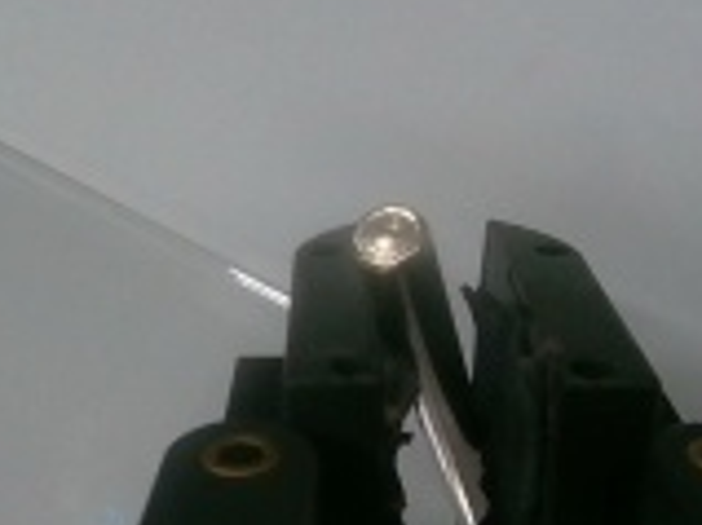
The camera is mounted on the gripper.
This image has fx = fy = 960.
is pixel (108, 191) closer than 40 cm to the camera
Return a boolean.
true

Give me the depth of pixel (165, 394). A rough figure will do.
16 cm

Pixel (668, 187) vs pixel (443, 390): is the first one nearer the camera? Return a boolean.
false

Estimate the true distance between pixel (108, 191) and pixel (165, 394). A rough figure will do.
5 cm

